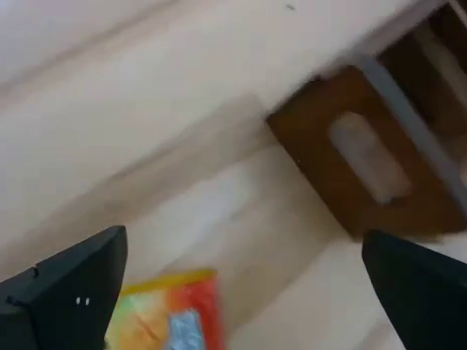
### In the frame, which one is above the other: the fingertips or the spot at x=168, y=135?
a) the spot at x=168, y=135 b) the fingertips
a) the spot at x=168, y=135

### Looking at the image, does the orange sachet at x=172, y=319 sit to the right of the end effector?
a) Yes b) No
b) No

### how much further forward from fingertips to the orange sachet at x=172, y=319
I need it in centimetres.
1.4cm.

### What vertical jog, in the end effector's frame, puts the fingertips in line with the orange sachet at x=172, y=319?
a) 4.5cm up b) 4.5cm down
b) 4.5cm down

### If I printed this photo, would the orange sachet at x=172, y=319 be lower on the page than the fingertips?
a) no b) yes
b) yes

